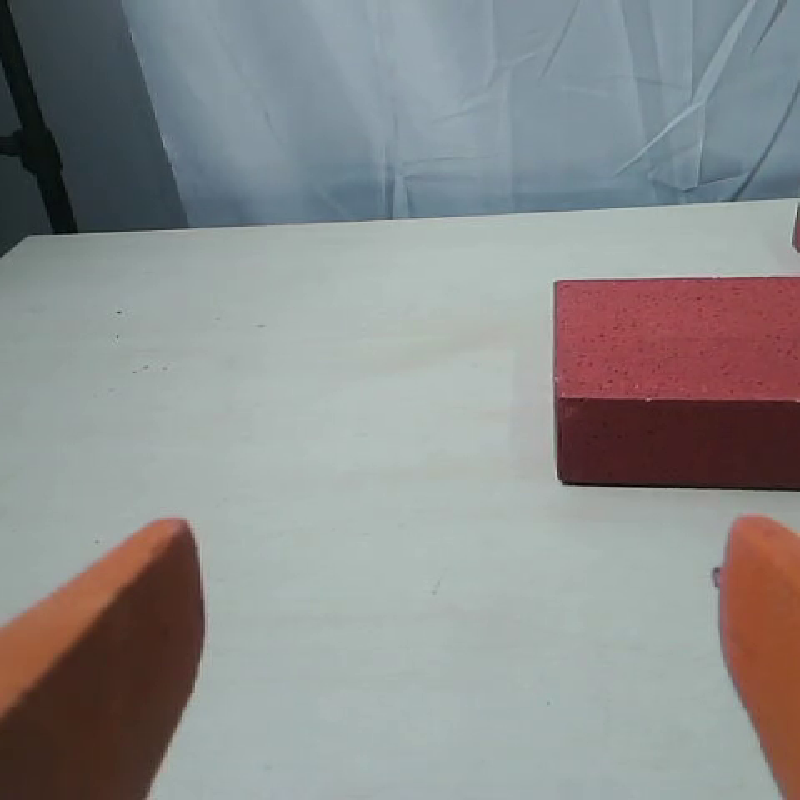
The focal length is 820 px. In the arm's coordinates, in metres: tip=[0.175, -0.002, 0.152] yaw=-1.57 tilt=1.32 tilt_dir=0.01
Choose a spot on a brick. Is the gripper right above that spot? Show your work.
Brick: at (762, 384)
Spot straight below the gripper: below the image
Error right in the image ~ 0.136 m
Error up in the image ~ 0.225 m
Image right, in the arm's axes = (cos(yaw), sin(yaw)) = (cos(-1.57), sin(-1.57)) = (0.001, -1.000)
Image up, in the arm's axes = (-sin(yaw), cos(yaw)) = (1.000, 0.001)
Move = error right * image right + error up * image up = 0.136 * (0.001, -1.000) + 0.225 * (1.000, 0.001) = (0.225, -0.136) m
Target = tip + move = (0.175, -0.002) + (0.225, -0.136) = (0.400, -0.138) m
Distance to move = sqrt(0.225**2 + (-0.136)**2) = 0.263 m
Lined up (within 0.02 m)? 0.263 >= 0.02, so no
